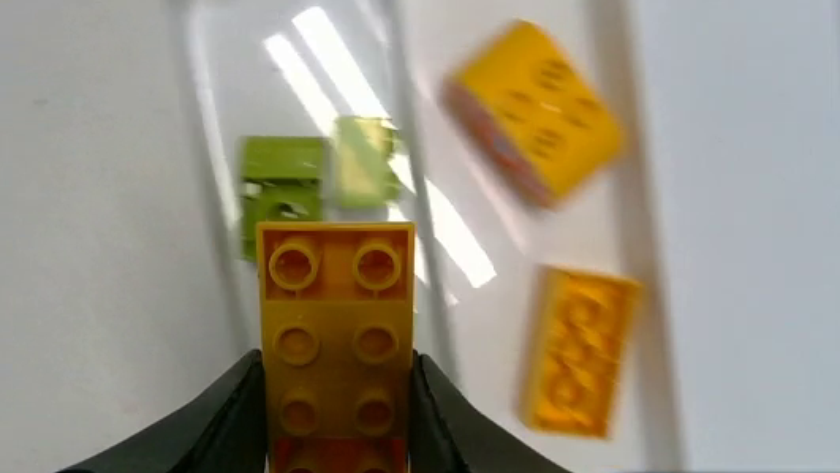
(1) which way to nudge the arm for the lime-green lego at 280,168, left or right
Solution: My answer: left.
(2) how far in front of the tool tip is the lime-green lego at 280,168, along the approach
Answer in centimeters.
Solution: Roughly 9.8 cm.
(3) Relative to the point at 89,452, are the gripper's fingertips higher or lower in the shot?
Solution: The gripper's fingertips are higher in the shot.
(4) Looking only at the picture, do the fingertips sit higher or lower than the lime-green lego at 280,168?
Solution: The fingertips are lower in the picture.
